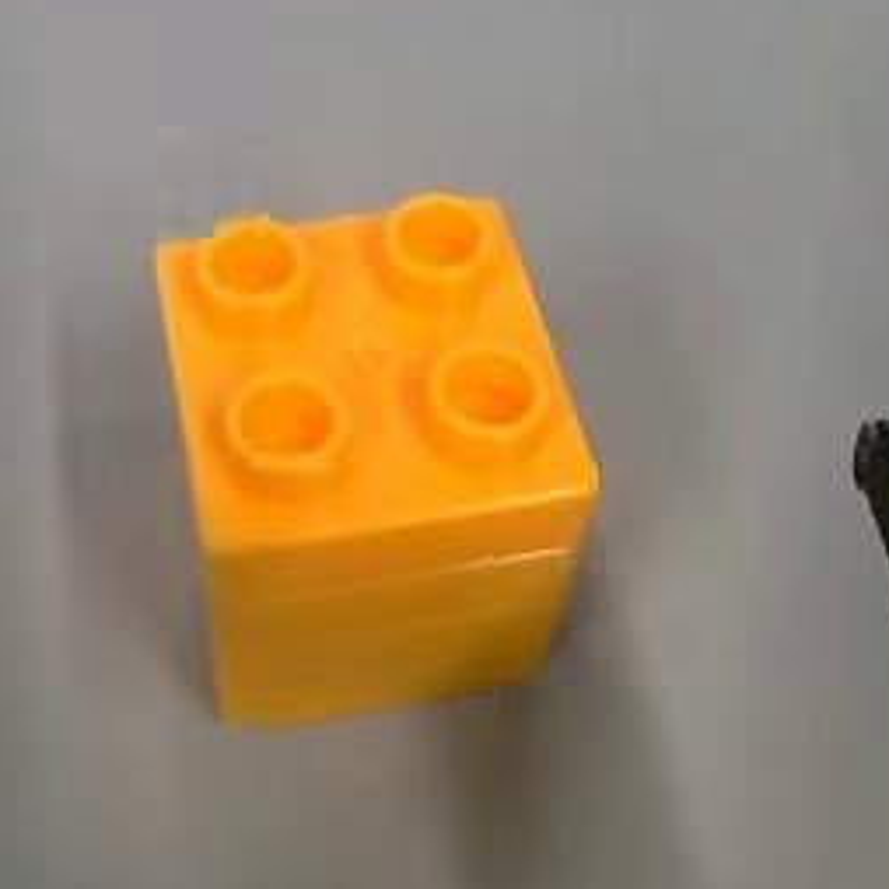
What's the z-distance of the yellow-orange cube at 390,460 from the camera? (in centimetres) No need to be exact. 11 cm.
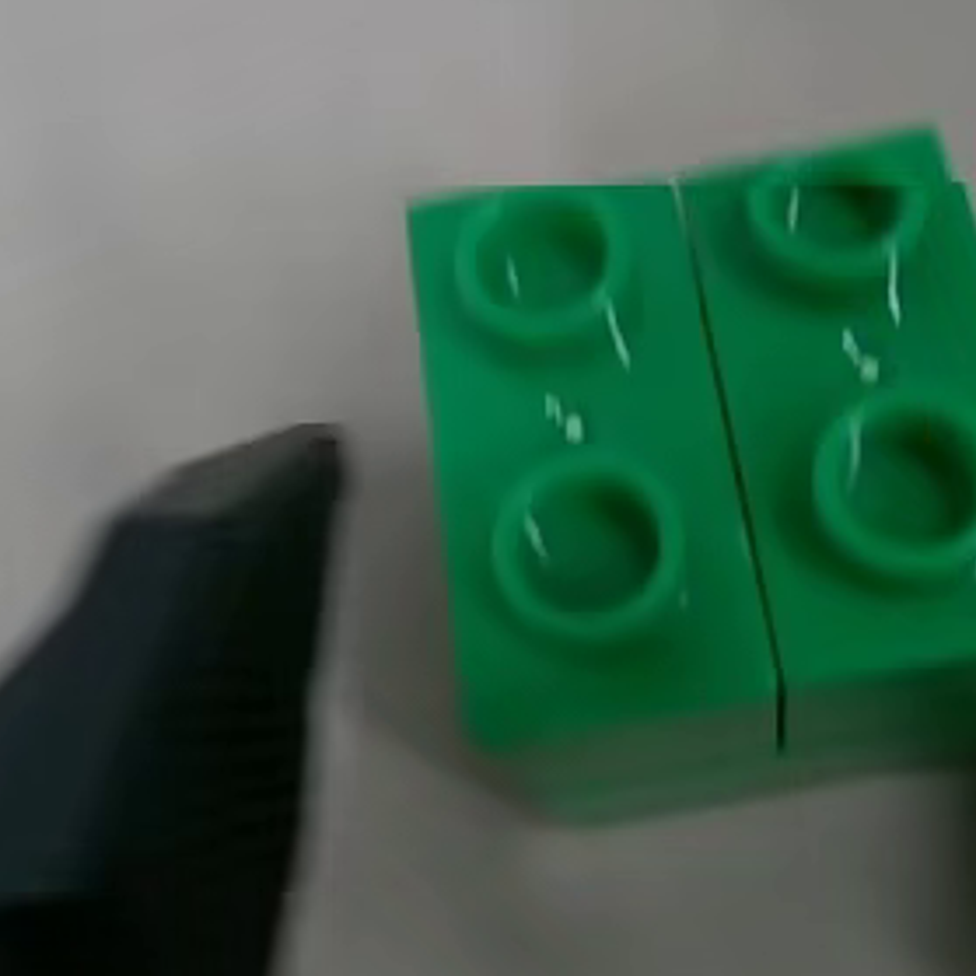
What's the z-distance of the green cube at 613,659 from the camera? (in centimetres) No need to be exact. 8 cm.
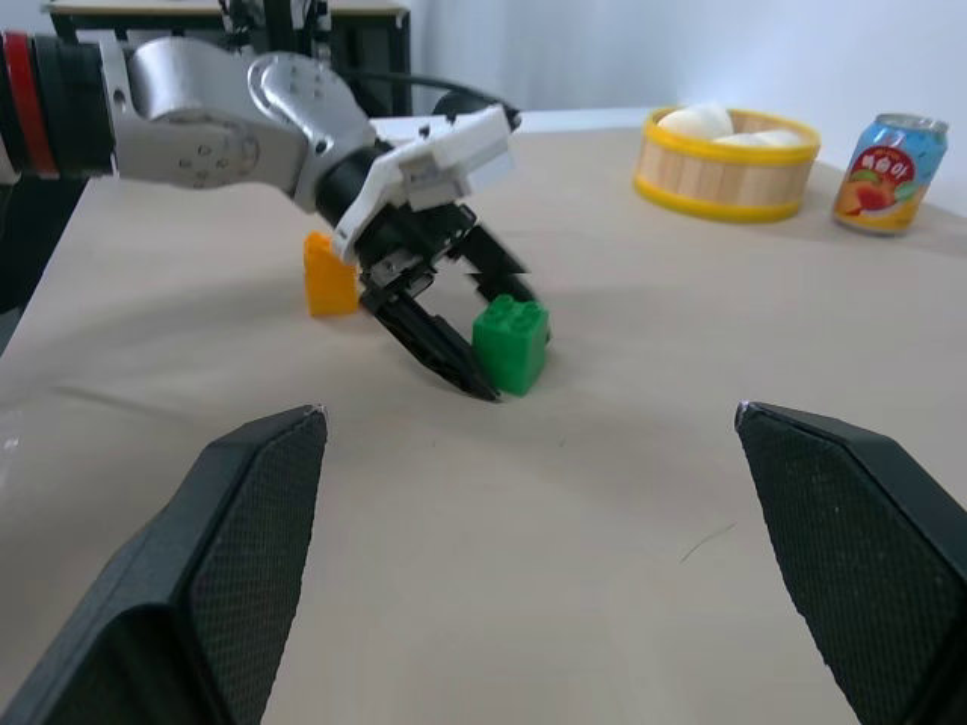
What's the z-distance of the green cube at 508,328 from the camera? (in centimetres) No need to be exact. 29 cm.
